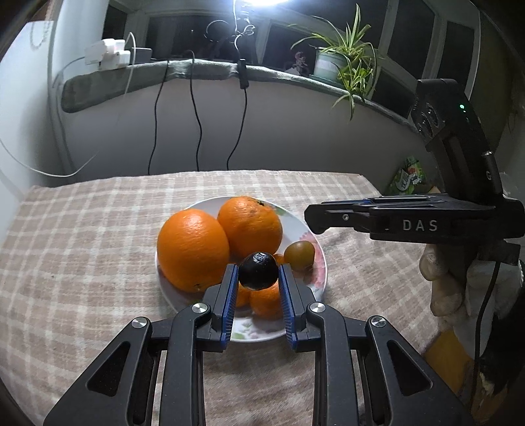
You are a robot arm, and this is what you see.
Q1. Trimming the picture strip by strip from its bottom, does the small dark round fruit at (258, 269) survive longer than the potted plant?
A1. no

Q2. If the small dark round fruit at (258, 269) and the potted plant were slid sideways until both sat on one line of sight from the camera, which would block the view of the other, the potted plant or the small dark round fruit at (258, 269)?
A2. the small dark round fruit

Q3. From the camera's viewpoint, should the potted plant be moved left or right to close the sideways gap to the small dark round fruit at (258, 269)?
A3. left

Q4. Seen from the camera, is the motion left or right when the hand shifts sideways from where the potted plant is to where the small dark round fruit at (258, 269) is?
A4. left

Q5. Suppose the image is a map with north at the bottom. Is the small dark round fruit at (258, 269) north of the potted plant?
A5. yes

